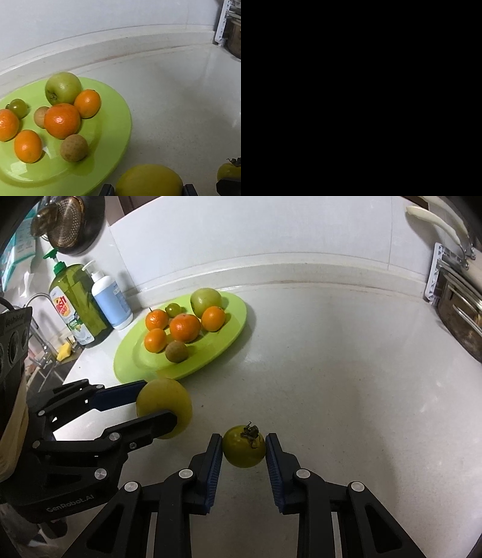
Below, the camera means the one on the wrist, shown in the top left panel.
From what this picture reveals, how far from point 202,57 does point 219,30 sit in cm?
16.5

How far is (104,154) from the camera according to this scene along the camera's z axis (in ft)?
0.57

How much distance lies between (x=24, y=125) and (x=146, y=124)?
0.17 m

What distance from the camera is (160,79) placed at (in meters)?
0.33

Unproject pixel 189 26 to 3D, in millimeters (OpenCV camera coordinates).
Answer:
(186, -214, 485)

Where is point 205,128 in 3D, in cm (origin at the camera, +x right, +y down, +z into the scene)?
(11.3, 3.8, 22.5)

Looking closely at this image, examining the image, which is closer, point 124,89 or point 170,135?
point 170,135

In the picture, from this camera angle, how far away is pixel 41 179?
0.535 ft

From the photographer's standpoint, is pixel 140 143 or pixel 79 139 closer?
pixel 79 139

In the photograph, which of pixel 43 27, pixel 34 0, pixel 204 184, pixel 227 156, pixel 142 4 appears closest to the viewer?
pixel 204 184

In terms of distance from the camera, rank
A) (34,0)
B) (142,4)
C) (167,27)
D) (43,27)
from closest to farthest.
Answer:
(34,0) → (43,27) → (142,4) → (167,27)

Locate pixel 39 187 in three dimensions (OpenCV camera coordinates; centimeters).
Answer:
(-8.0, 7.9, 15.1)

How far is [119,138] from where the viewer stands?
0.621 ft

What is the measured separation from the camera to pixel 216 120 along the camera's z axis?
238 mm

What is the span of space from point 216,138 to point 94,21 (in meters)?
0.31

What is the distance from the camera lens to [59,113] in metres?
0.20

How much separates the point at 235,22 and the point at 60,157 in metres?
0.55

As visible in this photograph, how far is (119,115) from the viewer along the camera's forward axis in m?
0.22

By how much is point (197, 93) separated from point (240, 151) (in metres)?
0.13

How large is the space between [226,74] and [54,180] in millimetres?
382

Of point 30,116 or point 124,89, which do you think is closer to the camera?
point 30,116

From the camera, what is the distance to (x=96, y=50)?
1.227 feet

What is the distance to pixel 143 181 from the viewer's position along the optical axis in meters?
0.10
